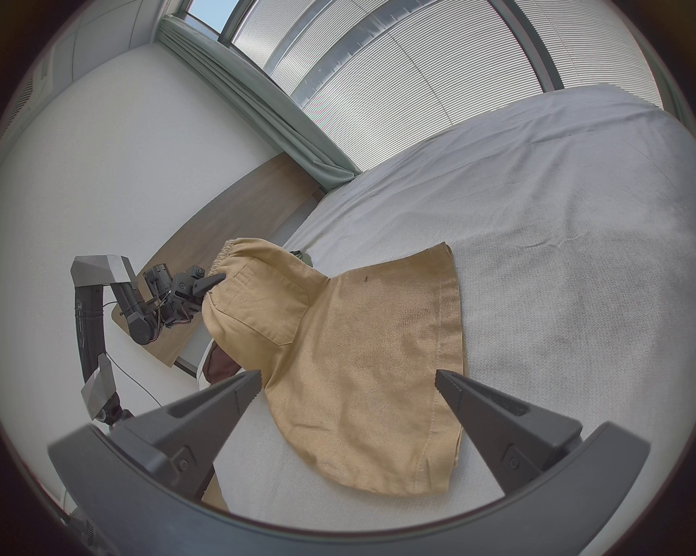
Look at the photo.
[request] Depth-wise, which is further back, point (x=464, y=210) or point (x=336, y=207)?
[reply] That would be point (x=336, y=207).
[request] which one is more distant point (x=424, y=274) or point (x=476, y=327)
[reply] Point (x=424, y=274) is more distant.
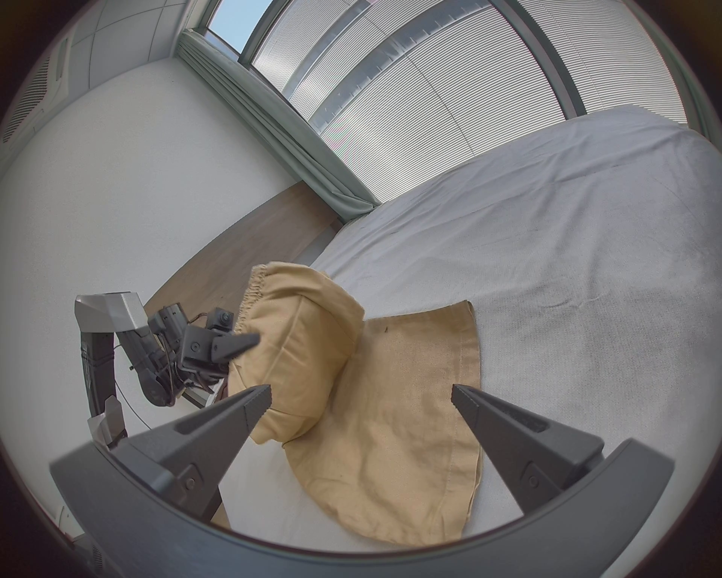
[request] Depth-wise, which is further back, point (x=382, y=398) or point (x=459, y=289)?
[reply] That would be point (x=459, y=289).
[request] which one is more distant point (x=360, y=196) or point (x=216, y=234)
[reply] Point (x=360, y=196) is more distant.
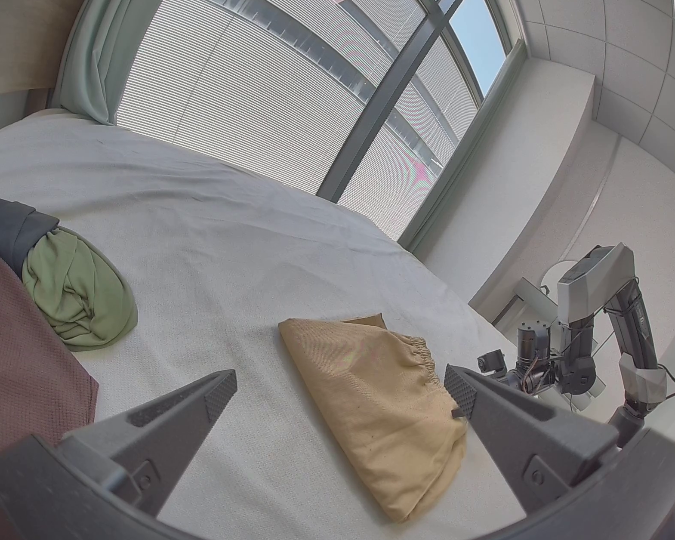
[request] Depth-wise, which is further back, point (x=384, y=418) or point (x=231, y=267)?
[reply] That would be point (x=231, y=267).
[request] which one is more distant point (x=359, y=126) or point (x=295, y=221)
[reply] Point (x=359, y=126) is more distant.
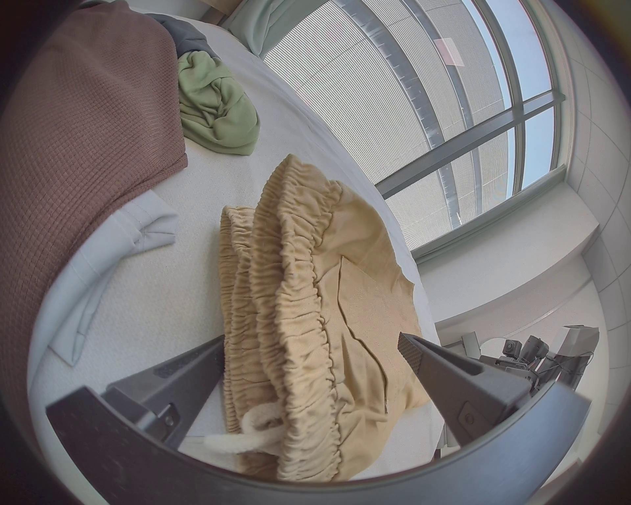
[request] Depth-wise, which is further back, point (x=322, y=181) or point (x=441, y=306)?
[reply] That would be point (x=441, y=306).
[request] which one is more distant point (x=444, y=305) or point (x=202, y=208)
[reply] Point (x=444, y=305) is more distant.
